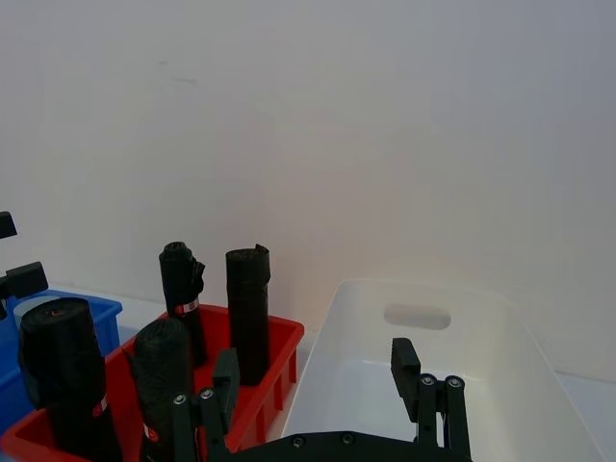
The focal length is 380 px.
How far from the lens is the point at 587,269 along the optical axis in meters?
0.433

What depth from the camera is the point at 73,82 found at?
1.853ft

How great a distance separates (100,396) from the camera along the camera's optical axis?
31.2cm

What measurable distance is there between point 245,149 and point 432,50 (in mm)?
258

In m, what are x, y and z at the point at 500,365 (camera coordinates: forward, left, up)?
(0.417, -0.216, -0.148)

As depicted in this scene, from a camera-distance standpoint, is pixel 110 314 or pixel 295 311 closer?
pixel 110 314

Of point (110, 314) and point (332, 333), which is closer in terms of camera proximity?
point (332, 333)

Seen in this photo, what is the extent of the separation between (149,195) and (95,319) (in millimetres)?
204

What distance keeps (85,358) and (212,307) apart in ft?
0.664

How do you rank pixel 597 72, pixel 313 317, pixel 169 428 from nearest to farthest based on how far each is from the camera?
pixel 169 428
pixel 597 72
pixel 313 317

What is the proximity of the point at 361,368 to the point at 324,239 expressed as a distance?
17.4cm

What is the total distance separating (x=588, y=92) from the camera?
38.0cm

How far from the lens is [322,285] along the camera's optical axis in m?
0.545

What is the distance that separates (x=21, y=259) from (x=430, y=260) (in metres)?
0.737

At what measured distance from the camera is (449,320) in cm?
45.7

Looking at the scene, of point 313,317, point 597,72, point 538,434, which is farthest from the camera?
point 313,317

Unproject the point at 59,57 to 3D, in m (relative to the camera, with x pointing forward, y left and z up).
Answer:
(0.560, 0.368, 0.260)

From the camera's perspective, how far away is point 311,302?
56.0 centimetres

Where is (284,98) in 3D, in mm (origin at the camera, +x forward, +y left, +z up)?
(478, 27, 168)

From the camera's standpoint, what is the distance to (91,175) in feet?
1.986

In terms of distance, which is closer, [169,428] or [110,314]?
[169,428]

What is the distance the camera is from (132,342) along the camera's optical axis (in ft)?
1.365

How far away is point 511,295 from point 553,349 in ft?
0.302
